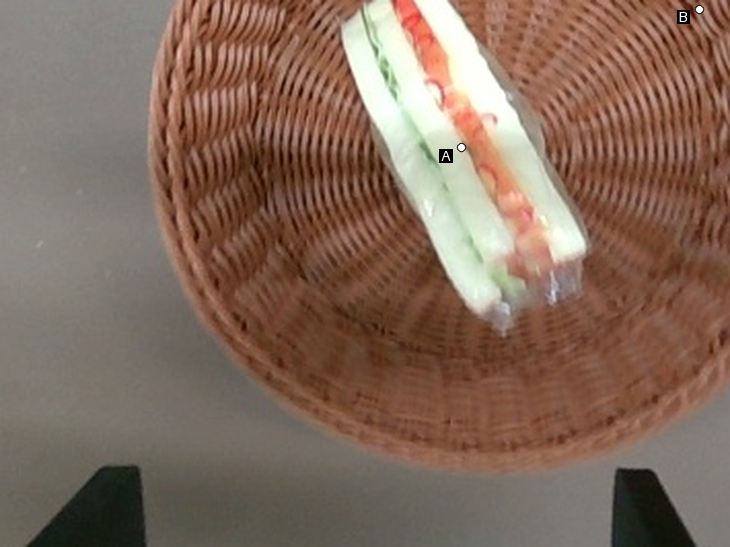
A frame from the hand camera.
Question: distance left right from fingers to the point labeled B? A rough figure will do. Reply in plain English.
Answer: Measured left/right from the fingertips, the point labeled B sits 5 inches right.

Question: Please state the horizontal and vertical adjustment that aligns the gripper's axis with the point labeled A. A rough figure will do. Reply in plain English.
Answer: To center the point labeled A on the tool axis, the gripper moves 1 inch right and 2 inches up.

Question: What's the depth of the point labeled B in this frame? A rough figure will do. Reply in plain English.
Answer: Measured from the camera, the point labeled B is 14 inches away.

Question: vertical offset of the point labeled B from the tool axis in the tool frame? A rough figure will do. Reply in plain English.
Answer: In the gripper's frame, the point labeled B's up/down displacement from the approach line is 5 inches up.

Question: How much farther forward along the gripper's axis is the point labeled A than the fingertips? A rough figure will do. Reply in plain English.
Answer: The gripper's remaining advance to be level with the point labeled A is 5 inches.

